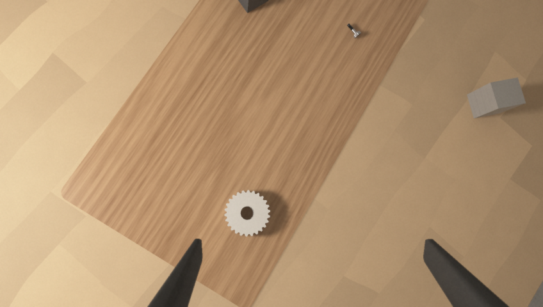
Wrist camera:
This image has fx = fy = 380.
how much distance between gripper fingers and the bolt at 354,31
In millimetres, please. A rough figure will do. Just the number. 362
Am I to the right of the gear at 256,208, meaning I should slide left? yes
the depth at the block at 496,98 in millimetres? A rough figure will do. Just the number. 425
